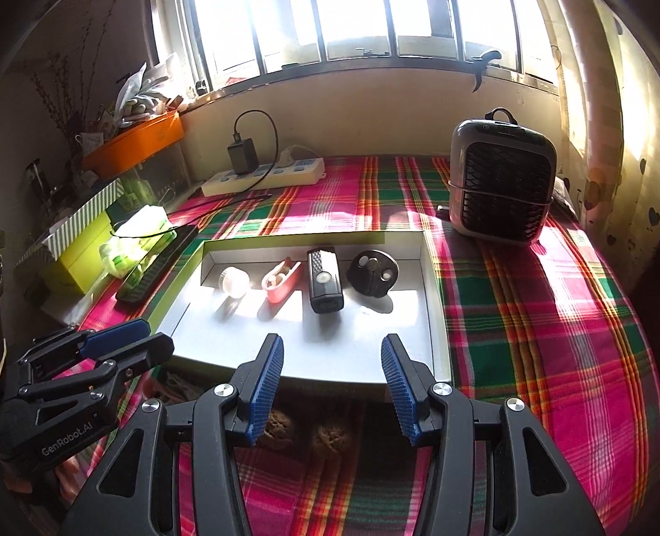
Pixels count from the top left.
(1) From the camera, how far is pixel [336, 424]? Answer in a sentence.
Solution: From the lens, pixel [336, 424] is about 12.9 cm away.
(2) please estimate depth for pixel [288, 73]
Answer in a sentence.
Solution: The depth of pixel [288, 73] is 42.0 cm.
(3) In this picture, how far from the camera is the grey fan heater at [502, 182]? Answer in a sentence.
Solution: The grey fan heater at [502, 182] appears at a camera distance of 20.1 cm.
(4) Are the camera and the black round disc at [374, 273] separated by more than 30 cm?
Solution: No.
(5) Of the tissue pack at [137, 239] and the white cap at [234, 282], which lies nearer to the camera? Answer in a sentence.
Solution: Measured from the camera, the closer of the tissue pack at [137, 239] and the white cap at [234, 282] is the white cap.
(6) Checking: how far is the black phone at [158, 263] from my camera right now? Answer in a sentence.
Solution: The z-distance from the camera to the black phone at [158, 263] is 31.5 cm.
(7) distance camera pixel [505, 462]
Answer in a sentence.
Solution: Pixel [505, 462] lies at roughly 4.3 cm from the camera.
(8) If you measured from the camera, would the pink clip holder at [282, 280] or the power strip at [265, 177] be closer? Answer in a sentence.
Solution: Between the power strip at [265, 177] and the pink clip holder at [282, 280], the nearer to the camera turns out to be the pink clip holder.
